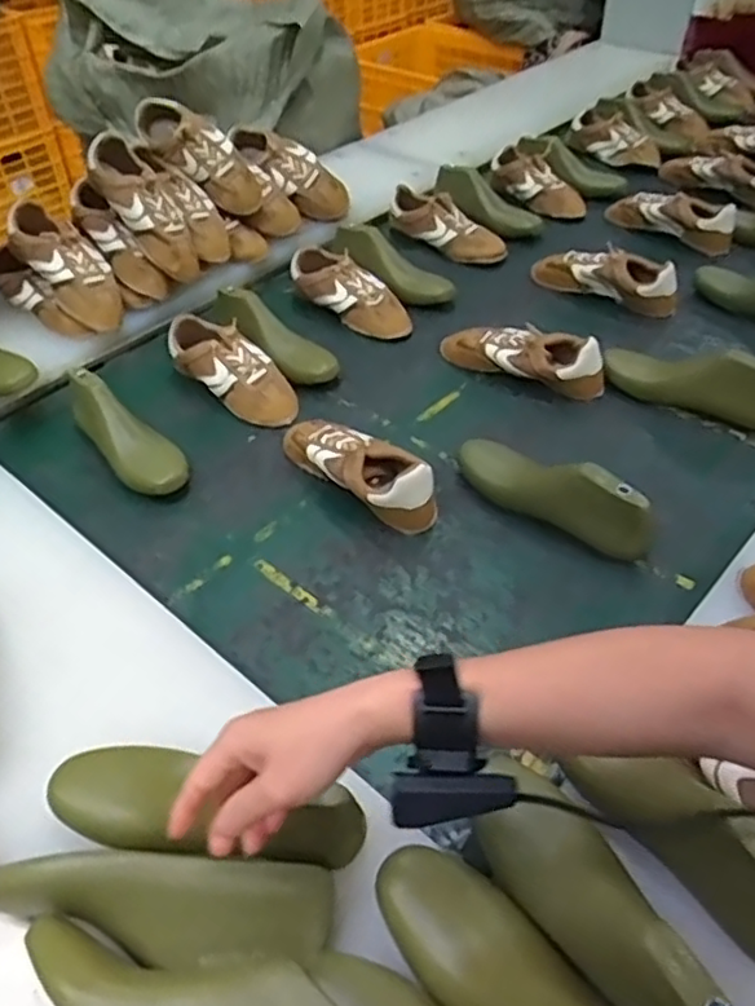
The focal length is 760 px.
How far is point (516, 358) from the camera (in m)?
1.022
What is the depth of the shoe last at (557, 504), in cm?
84.9
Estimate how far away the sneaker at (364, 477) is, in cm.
88.5
